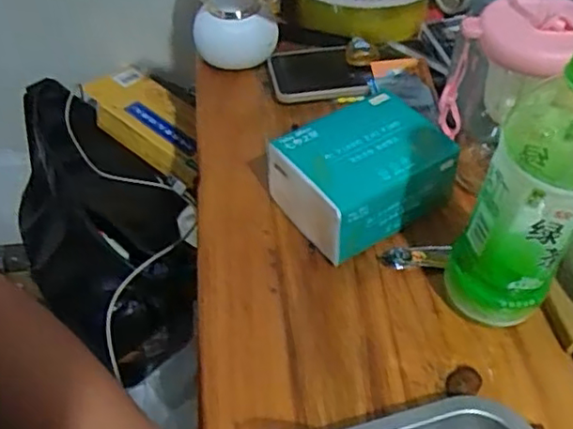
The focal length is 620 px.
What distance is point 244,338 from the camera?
0.445m

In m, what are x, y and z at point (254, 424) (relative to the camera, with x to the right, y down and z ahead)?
(-0.020, 0.132, 0.397)

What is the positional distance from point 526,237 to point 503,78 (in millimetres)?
146

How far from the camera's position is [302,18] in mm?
687

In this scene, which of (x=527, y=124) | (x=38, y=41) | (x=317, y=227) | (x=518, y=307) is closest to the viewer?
(x=527, y=124)

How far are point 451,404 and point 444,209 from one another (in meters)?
0.181

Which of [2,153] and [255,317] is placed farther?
[2,153]

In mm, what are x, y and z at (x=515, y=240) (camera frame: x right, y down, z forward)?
(134, 15, 374)

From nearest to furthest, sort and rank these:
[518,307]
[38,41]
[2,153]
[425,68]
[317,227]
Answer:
1. [518,307]
2. [317,227]
3. [425,68]
4. [38,41]
5. [2,153]

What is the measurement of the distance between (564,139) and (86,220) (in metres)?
0.485

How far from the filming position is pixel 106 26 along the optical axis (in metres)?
0.820

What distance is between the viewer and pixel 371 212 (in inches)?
17.88

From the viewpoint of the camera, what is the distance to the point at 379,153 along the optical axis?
471 millimetres

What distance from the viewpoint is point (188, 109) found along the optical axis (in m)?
0.944

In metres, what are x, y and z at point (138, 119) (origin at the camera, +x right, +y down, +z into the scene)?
(-0.199, -0.128, 0.831)

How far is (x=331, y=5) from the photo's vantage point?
0.633 metres

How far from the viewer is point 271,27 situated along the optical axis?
0.622 meters

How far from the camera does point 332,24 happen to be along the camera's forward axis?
2.183 feet

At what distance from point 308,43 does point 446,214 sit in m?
0.264

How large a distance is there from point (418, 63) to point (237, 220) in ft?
0.784

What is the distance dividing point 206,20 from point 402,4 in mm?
196

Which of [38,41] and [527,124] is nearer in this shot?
[527,124]

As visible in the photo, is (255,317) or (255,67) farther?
(255,67)
